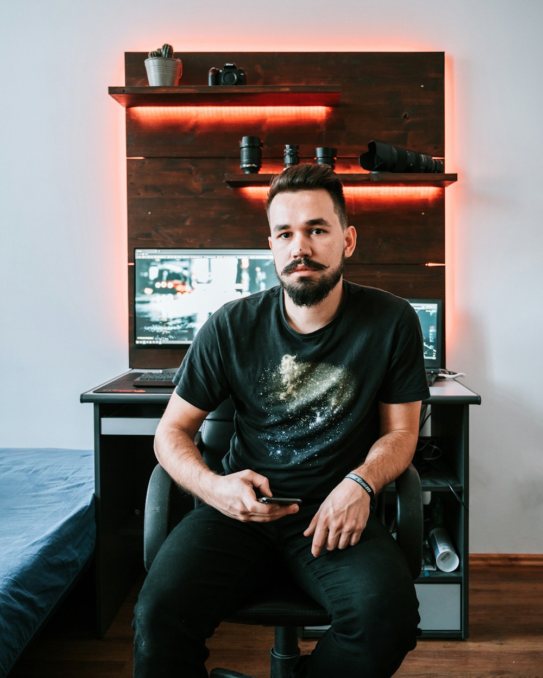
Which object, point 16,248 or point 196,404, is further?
point 16,248

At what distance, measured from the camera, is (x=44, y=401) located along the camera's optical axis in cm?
274

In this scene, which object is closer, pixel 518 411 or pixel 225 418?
pixel 225 418

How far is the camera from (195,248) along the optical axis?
102 inches

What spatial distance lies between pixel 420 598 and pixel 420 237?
1419 mm

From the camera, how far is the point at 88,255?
8.75ft

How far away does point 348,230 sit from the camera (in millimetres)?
1604

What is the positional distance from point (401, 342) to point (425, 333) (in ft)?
3.16

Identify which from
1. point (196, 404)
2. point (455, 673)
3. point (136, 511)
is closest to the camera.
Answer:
point (196, 404)

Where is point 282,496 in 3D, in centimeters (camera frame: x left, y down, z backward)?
(-3, 38, -147)

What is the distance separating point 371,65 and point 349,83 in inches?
4.5

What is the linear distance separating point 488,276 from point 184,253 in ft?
4.27

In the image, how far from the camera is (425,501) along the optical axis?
2.56 metres

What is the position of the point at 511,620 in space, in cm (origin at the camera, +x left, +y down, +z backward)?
(-87, 102, -218)

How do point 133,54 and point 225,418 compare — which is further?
point 133,54

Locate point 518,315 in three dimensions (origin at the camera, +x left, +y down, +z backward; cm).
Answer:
(-106, -10, -259)

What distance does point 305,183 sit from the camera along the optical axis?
1498 millimetres

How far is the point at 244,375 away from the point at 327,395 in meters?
0.22

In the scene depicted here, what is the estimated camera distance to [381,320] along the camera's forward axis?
60.8 inches

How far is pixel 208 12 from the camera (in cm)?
257

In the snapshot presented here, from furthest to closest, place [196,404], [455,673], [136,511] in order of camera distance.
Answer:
[136,511]
[455,673]
[196,404]

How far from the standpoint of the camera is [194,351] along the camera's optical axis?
1579mm

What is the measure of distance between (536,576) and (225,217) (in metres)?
2.01
